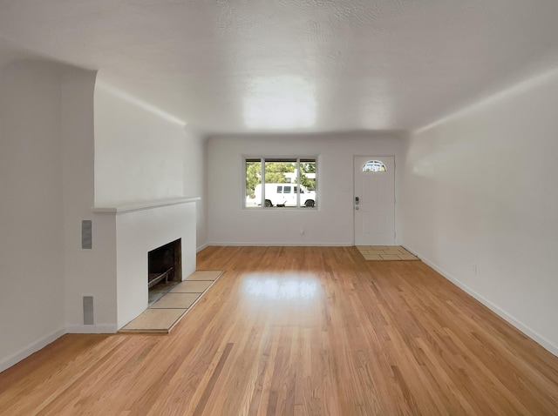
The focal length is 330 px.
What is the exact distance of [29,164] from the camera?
267cm

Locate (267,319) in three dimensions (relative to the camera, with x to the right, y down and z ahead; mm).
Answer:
(-121, 1151, 3379)

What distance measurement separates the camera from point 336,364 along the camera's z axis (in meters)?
2.51

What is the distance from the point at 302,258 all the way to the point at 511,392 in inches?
168

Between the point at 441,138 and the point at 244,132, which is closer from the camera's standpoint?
the point at 441,138

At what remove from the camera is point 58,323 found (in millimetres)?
2965

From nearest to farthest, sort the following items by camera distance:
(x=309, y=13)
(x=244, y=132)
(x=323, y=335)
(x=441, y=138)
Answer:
(x=309, y=13), (x=323, y=335), (x=441, y=138), (x=244, y=132)

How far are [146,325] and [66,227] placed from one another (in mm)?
1175

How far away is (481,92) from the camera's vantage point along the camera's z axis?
3443mm

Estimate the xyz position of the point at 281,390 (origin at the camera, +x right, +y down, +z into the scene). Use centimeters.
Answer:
(1, 121, 219)

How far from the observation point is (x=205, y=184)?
7258mm

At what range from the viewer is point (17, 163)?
8.43 feet

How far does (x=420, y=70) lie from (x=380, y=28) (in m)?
0.96

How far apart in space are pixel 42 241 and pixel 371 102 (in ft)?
12.2

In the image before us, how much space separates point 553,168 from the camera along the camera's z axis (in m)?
2.75

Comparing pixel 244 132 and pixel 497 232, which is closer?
pixel 497 232

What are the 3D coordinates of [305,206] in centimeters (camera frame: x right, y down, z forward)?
(61, -3, 755)

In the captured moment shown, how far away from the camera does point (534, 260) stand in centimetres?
297

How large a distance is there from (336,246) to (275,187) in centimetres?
192

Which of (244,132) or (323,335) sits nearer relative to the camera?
(323,335)

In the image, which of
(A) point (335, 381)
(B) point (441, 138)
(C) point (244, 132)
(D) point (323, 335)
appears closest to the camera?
(A) point (335, 381)

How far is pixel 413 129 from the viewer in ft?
19.7

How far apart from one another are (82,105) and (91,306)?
1.84 m
